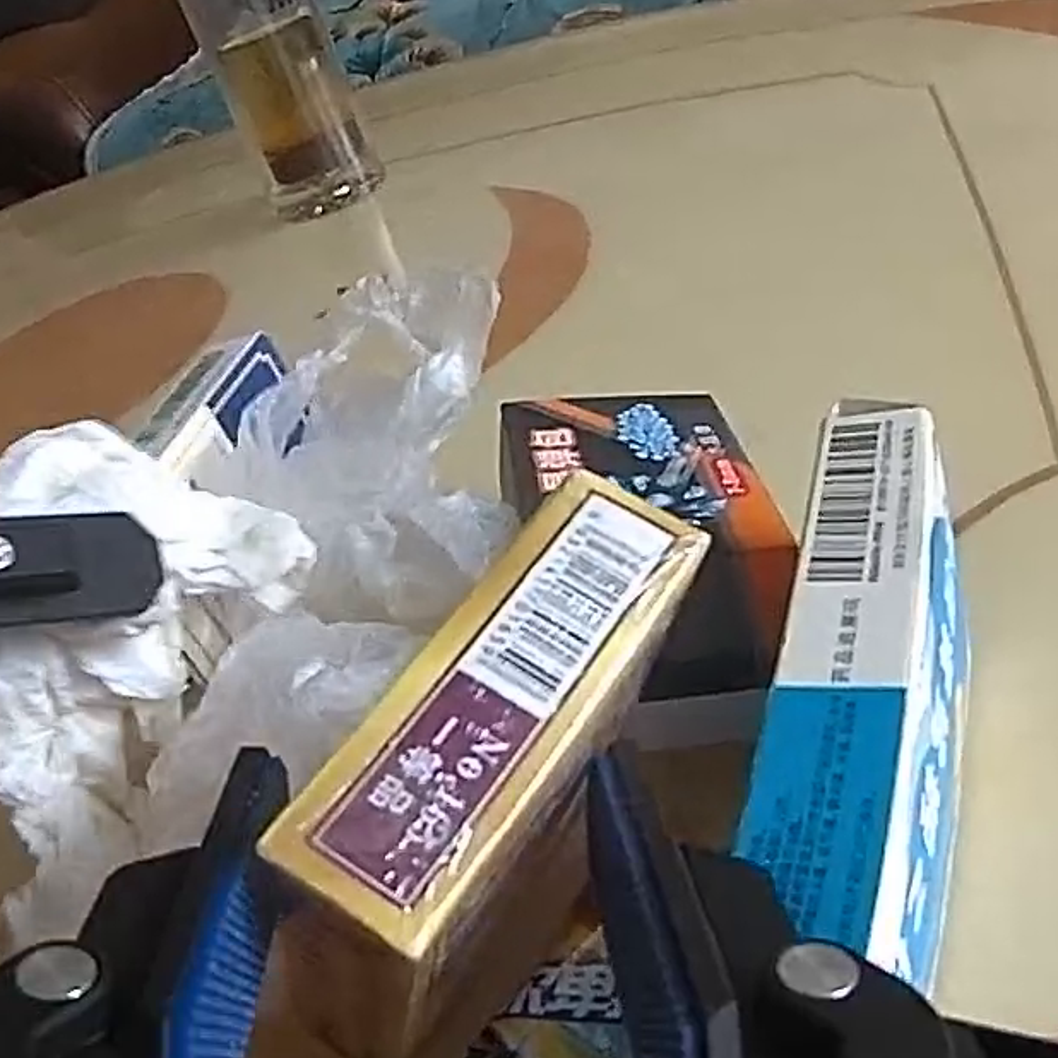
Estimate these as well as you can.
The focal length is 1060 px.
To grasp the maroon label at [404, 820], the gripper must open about 12 millimeters.
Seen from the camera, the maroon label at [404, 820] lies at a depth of 109 millimeters.
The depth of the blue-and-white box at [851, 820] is 106 millimeters.
